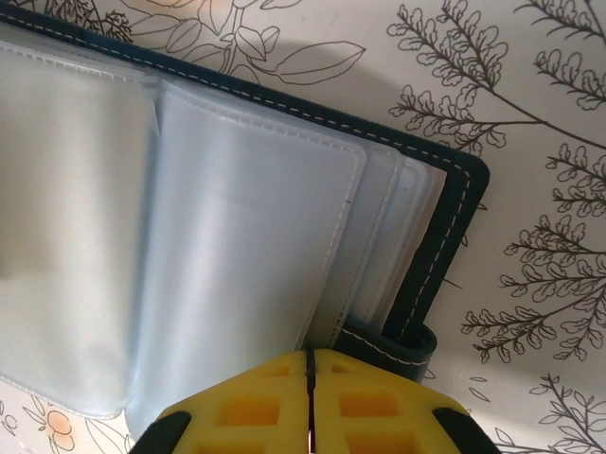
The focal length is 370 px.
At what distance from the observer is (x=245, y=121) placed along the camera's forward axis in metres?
0.08

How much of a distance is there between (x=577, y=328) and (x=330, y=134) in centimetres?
7.1

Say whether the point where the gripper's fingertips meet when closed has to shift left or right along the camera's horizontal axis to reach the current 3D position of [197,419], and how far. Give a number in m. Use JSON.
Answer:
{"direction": "left", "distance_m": 0.019}

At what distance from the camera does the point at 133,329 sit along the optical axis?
105 millimetres

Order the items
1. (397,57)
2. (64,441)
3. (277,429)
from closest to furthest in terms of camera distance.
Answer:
(277,429) → (397,57) → (64,441)

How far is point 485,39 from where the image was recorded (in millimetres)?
75

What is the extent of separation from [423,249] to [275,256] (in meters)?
0.03

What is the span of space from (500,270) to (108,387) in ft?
0.38

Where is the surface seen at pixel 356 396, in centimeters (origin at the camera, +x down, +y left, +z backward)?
(3.3, -1.0, -7.1)

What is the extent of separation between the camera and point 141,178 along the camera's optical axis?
9.2 centimetres

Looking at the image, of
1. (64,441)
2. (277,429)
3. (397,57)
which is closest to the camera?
(277,429)

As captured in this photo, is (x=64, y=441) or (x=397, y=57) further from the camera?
(x=64, y=441)

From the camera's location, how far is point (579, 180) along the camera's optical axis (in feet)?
0.25

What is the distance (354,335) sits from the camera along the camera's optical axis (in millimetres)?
84

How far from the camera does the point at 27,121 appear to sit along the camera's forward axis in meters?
0.09

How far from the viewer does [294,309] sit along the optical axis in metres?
0.09

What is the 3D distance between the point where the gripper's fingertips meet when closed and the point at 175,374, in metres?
0.04

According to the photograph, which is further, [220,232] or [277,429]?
[220,232]

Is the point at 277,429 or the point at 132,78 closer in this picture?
the point at 277,429

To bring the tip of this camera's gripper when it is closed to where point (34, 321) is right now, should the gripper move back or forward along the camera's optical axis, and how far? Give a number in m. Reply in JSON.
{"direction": "forward", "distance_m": 0.019}

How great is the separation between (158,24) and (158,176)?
0.123ft

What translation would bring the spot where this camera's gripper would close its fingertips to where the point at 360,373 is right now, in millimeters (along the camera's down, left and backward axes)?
(-5, -10, 17)

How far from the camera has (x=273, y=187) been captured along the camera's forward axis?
0.270 ft

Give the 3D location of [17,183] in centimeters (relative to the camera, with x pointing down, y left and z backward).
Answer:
(-1.2, 7.9, -10.0)

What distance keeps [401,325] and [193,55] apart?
8.2 cm

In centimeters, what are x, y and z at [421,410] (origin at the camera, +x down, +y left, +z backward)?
(3.1, -2.0, -6.3)

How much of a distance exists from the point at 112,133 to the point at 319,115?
0.165 feet
